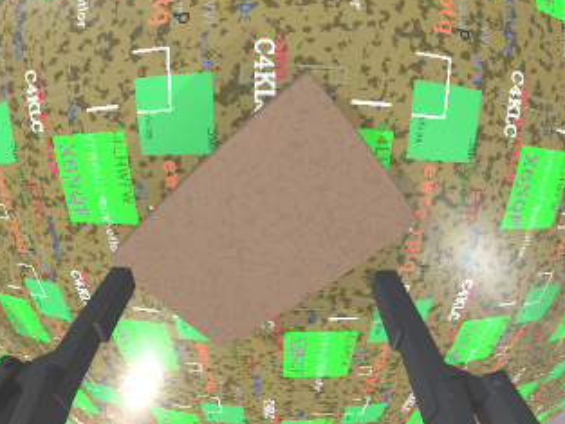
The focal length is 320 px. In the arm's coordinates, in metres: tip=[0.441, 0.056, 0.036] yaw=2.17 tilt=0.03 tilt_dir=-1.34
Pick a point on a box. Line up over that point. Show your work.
Box: pixel (268, 217)
Going straight down, the gripper lands at: (261, 205)
Offset right in the picture ≈ 0.004 m
Offset up in the picture ≈ -0.007 m
Picture right, in the arm's axes = (cos(yaw), sin(yaw)) = (cos(2.17), sin(2.17)) = (-0.564, 0.826)
Picture up, in the arm's axes = (-sin(yaw), cos(yaw)) = (-0.826, -0.564)
Move = offset right × picture right + offset up × picture up = 0.004 × (-0.564, 0.826) + (-0.007) × (-0.826, -0.564) = (0.004, 0.007) m
New position = tip + move = (0.441, 0.056) + (0.004, 0.007) = (0.445, 0.063) m
Length of the move = √(0.004² + 0.007²) = 0.008 m
Lined up already (within 0.02 m)? 0.008 < 0.02, so yes
